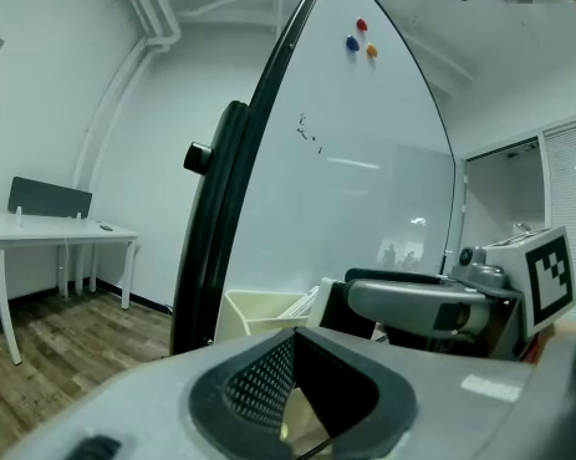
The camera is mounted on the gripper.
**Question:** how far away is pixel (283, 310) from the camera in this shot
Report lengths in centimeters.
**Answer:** 20 cm

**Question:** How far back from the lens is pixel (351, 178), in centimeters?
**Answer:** 26 cm

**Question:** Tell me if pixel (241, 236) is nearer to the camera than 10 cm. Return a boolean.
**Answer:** false

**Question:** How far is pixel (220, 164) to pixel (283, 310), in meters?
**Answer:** 0.16 m

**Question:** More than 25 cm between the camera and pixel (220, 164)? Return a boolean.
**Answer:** false

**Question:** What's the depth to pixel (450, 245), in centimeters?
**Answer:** 168 cm

